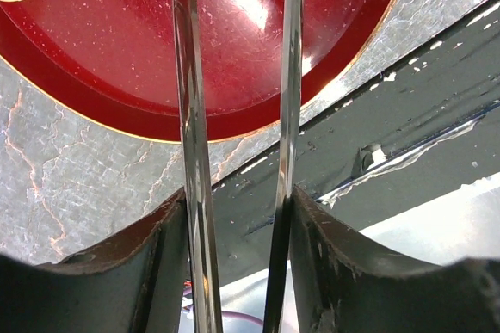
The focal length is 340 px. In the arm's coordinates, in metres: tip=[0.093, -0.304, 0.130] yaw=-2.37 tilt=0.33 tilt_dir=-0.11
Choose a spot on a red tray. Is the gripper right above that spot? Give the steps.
Red tray: pixel (89, 38)
Going straight down, the gripper lands at: (274, 85)
Error right in the picture ≈ -0.139 m
Error up in the picture ≈ 0.025 m
Picture right, in the arm's axes = (cos(yaw), sin(yaw)) = (cos(-2.37), sin(-2.37)) = (-0.717, -0.697)
Picture up, in the arm's axes = (-sin(yaw), cos(yaw)) = (0.697, -0.717)
Move = error right * picture right + error up * picture up = -0.139 * (-0.717, -0.697) + 0.025 * (0.697, -0.717) = (0.117, 0.079) m
Target = tip + move = (0.093, -0.304) + (0.117, 0.079) = (0.210, -0.225) m
Length of the move = sqrt(0.117^2 + 0.079^2) = 0.141 m
Lined up (within 0.02 m)? 0.141 >= 0.02, so no
